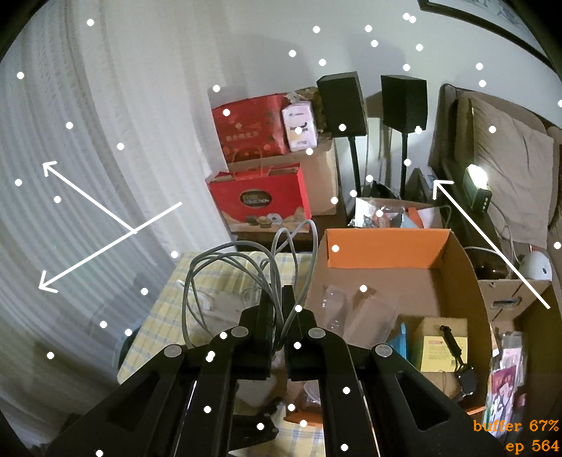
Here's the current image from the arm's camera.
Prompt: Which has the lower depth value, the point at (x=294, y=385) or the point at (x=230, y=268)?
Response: the point at (x=294, y=385)

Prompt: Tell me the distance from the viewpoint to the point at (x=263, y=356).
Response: approximately 7.5 centimeters

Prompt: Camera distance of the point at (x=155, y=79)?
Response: approximately 40.1 centimeters

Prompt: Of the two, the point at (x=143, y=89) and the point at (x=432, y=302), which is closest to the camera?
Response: the point at (x=432, y=302)

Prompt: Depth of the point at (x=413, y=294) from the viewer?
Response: approximately 31.3 centimeters

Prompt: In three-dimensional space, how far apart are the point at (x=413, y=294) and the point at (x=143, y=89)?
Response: approximately 73.7 centimeters

